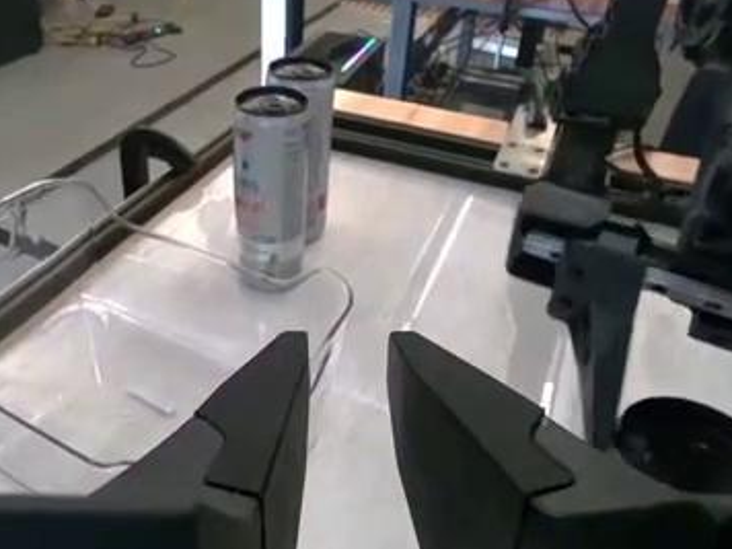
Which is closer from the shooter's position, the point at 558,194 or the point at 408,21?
the point at 558,194

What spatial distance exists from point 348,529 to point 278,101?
29.1 centimetres

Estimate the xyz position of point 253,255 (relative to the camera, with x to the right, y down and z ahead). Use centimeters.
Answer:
(-9.0, -1.5, 52.5)

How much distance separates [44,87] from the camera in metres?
3.165

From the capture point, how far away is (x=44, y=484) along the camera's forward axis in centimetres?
37.5

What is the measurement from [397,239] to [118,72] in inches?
127.48

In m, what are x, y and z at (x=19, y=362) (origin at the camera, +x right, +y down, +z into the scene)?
(-0.245, 0.063, 0.449)

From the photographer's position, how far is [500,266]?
596 millimetres

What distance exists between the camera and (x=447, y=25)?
1.954 m

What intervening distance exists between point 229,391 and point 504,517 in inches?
1.34

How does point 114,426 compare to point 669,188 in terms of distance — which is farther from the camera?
point 669,188

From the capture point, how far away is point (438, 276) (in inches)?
22.73

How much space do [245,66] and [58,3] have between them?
61.54 inches

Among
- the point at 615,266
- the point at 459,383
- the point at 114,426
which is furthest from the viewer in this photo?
the point at 114,426

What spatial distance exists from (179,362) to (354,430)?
13.4cm

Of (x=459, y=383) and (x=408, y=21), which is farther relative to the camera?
(x=408, y=21)

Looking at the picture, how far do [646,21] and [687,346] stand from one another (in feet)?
0.942

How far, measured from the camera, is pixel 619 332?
0.829ft

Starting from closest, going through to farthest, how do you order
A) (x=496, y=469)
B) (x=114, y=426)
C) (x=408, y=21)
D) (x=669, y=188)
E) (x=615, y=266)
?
(x=496, y=469)
(x=615, y=266)
(x=114, y=426)
(x=669, y=188)
(x=408, y=21)

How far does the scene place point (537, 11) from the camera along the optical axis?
1.516m

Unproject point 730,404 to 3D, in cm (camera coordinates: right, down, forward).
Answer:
(24.8, 8.8, 48.6)

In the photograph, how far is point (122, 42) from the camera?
12.206ft

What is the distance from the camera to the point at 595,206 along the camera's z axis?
0.919 ft
